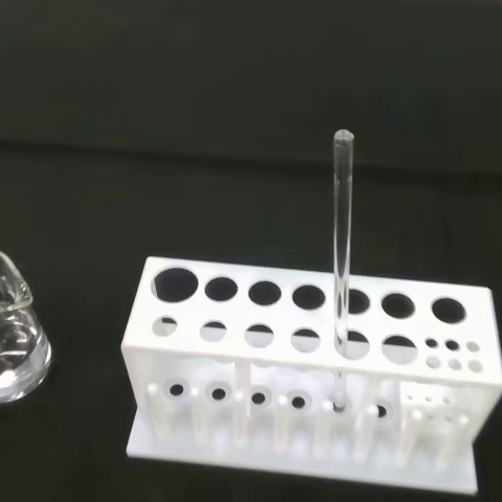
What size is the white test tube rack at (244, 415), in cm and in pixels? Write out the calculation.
Real size ≈ 22.6 cm
Opposite edges: (123, 356), (501, 393)
Size in pixels = √((501 - 123)² + (393 - 356)²) = 380 px
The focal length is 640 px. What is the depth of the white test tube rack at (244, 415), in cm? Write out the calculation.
Depth = focal length × real size / size in pixels = 640 × 22.6 / 380 = 38.1 cm
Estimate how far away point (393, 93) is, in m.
0.698
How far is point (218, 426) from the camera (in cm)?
43.5
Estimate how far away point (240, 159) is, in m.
0.625
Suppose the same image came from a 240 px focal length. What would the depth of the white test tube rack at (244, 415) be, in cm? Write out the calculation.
Depth = focal length × real size / size in pixels = 240 × 22.6 / 380 = 14.3 cm
